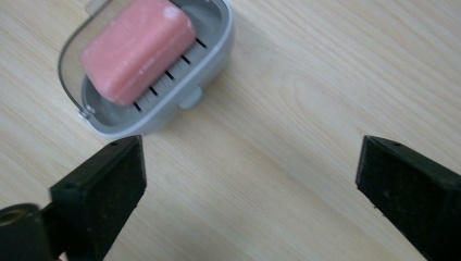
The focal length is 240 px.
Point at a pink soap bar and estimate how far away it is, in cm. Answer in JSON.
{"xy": [141, 42], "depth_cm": 15.7}
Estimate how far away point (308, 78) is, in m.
0.212
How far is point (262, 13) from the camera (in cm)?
21.3
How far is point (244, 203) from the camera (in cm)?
21.2
